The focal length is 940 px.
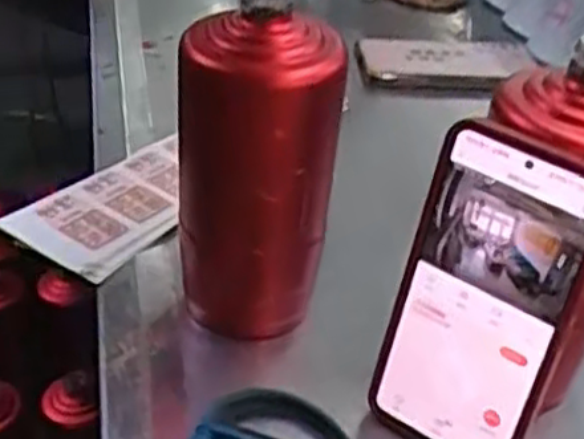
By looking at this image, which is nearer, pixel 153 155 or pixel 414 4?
pixel 153 155

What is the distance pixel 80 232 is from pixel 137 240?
36mm

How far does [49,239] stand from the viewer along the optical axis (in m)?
0.565

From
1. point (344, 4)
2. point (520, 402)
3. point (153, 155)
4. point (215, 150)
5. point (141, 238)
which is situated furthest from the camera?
point (344, 4)

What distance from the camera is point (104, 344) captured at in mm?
537

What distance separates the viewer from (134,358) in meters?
0.509

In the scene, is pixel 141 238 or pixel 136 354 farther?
pixel 141 238

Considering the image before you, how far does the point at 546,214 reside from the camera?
41.5 centimetres

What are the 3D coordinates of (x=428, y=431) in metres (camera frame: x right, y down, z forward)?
(0.069, 0.108, 0.477)

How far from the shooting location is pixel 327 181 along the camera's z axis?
0.507 m

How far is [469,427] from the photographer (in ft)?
1.511

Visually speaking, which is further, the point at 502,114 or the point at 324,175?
the point at 324,175

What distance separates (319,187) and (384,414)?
0.125 meters

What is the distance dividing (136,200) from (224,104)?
0.628 ft

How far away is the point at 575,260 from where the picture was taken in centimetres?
41.0

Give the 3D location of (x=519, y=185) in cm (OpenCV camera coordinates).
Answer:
(10.1, -1.5, 41.7)

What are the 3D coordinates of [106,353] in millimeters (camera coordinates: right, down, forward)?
(-102, 74, 518)

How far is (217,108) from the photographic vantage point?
1.536 feet

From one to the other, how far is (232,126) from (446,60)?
47.2cm

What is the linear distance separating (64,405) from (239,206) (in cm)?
63.5

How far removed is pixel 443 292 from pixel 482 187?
0.058 meters

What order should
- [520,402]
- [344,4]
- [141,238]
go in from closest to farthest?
1. [520,402]
2. [141,238]
3. [344,4]

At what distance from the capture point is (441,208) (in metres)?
0.443
